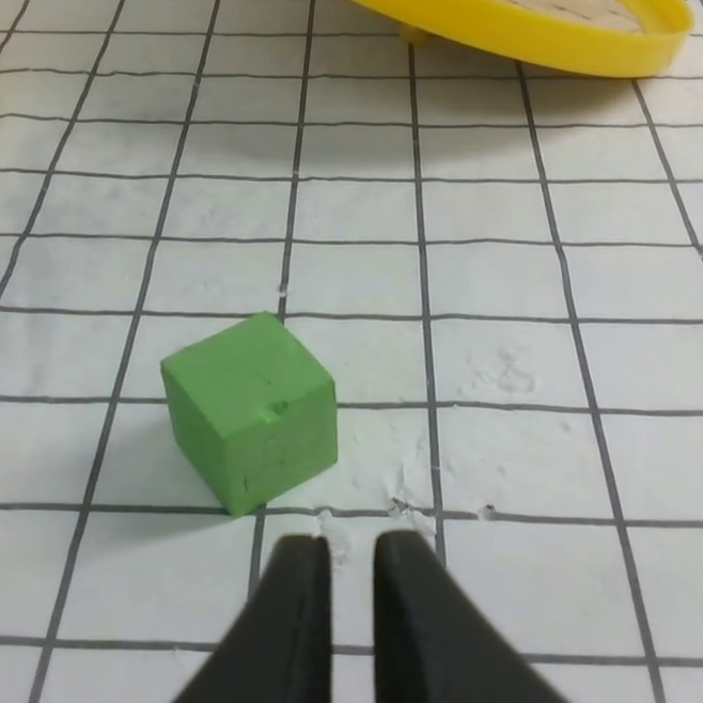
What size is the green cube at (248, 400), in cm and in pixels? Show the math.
Physical size ≈ 4.8 cm
Endpoints: (212, 335), (296, 485)
Size in pixels = √((296 - 212)² + (485 - 335)²) = 172 px
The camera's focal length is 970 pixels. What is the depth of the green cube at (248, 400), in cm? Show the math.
Distance = focal length · physical size / size in pixels = 970 · 4.8 / 172 = 27.1 cm
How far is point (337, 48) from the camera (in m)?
0.463
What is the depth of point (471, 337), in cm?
31.7
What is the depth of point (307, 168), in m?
0.390
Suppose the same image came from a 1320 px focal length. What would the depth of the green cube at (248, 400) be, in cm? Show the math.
Distance = focal length · physical size / size in pixels = 1320 · 4.8 / 172 = 36.8 cm
